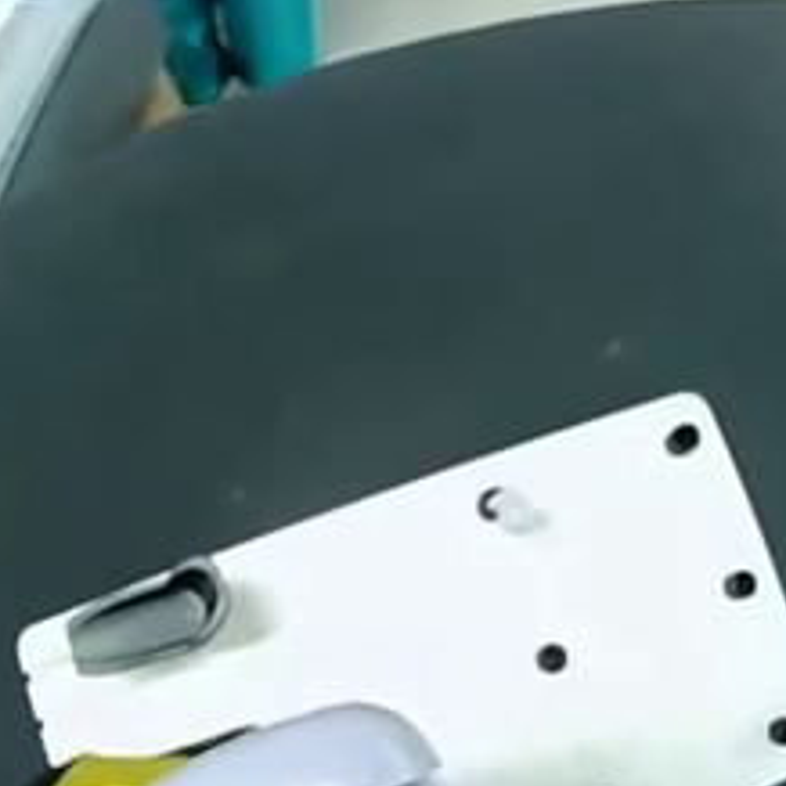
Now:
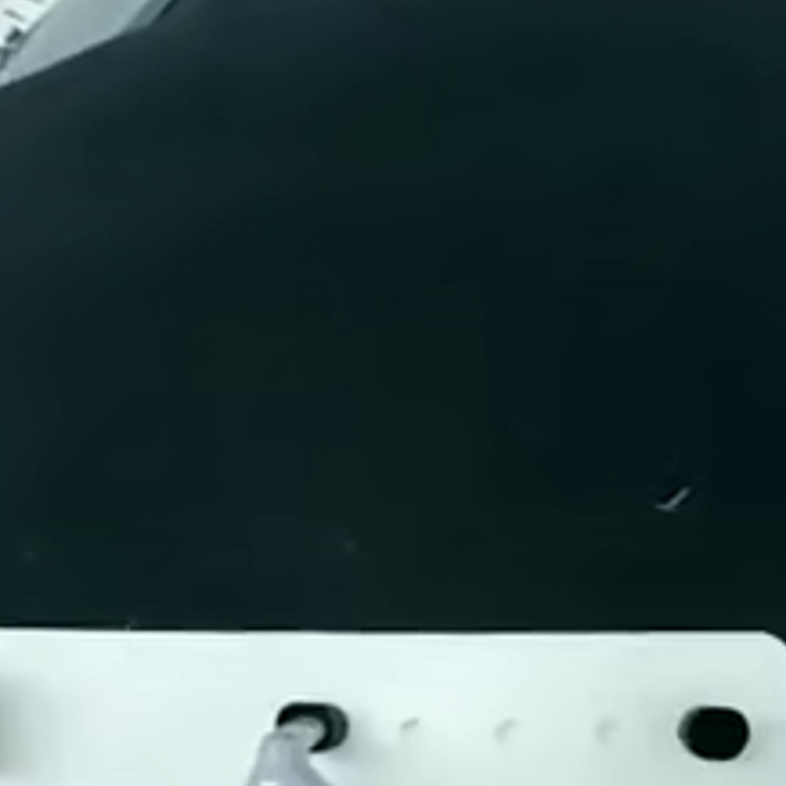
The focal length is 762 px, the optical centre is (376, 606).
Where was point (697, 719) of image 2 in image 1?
[675, 434]
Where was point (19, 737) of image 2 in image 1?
[290, 598]
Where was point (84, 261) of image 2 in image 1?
[192, 301]
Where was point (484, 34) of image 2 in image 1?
[405, 108]
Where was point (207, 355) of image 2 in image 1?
[323, 337]
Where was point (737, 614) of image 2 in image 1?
[667, 387]
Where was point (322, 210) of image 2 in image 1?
[358, 238]
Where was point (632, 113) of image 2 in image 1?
[514, 144]
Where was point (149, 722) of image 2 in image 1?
[391, 545]
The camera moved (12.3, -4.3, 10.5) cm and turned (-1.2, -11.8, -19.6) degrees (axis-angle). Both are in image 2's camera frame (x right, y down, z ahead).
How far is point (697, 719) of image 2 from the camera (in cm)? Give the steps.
Match in image 1: (675, 434)
Lens distortion: too large to triangulate
Depth by eye ~ 13.2 cm
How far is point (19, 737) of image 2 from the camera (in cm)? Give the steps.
Match in image 1: (290, 598)
Lens distortion: too large to triangulate
Depth by eye ~ 17.9 cm
